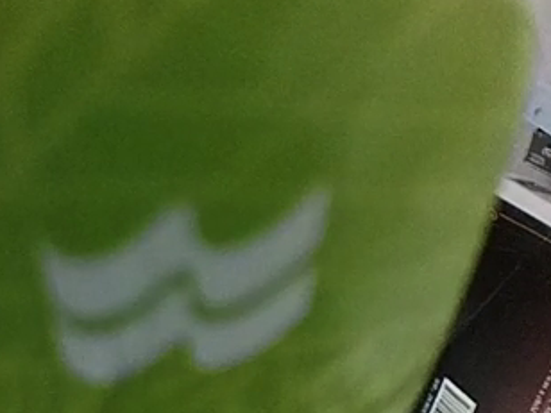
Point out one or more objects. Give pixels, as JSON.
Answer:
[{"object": "green book", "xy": [152, 267]}]

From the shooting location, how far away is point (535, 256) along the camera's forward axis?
0.241m

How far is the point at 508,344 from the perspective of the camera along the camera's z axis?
253 mm

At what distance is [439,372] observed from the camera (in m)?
0.289

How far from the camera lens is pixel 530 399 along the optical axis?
0.791 feet

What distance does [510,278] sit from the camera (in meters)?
0.252
